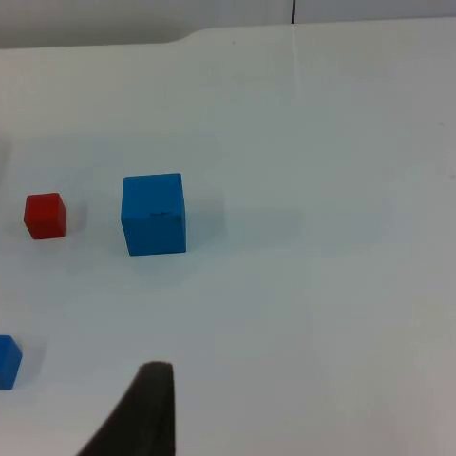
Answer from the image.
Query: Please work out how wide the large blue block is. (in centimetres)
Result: 5.1
